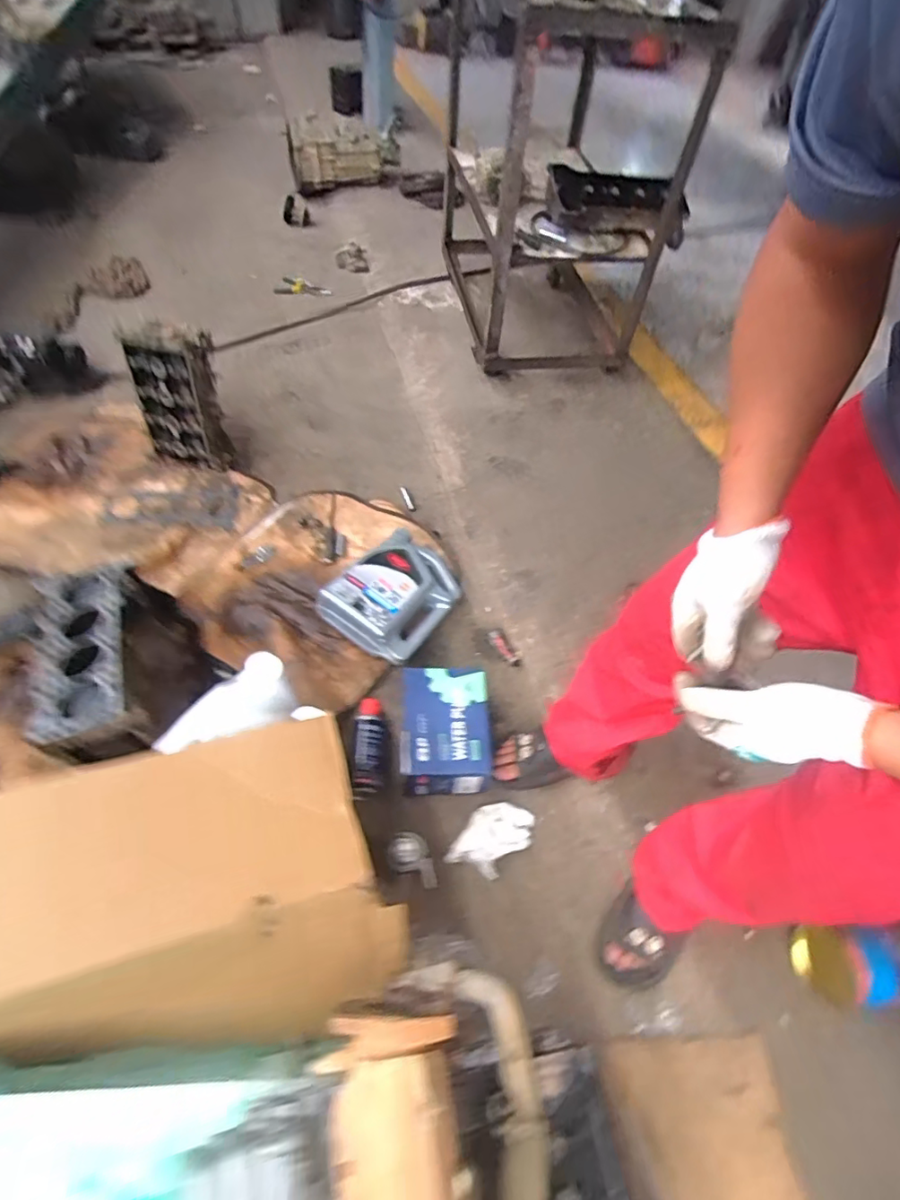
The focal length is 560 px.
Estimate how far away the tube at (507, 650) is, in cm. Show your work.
Endpoints: (491, 629), (518, 668)
True size ≈ 10.6 cm
Size in the image = √((518 - 491)² + (668 - 629)²) = 47 px
Depth = focal length × true size / size in the image = 560 × 10.6 / 47 = 126.3 cm
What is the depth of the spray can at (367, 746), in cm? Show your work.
Endpoints: (372, 696), (368, 795)
True size ≈ 19.1 cm
Size in the image = √((372 - 368)² + (795 - 696)²) = 99 px
Depth = focal length × true size / size in the image = 560 × 19.1 / 99 = 108.0 cm
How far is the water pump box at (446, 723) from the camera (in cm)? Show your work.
Endpoints: (446, 669), (446, 794)
True size ≈ 24.3 cm
Size in the image = 794 - 669 = 125 px
Depth = focal length × true size / size in the image = 560 × 24.3 / 125 = 108.9 cm
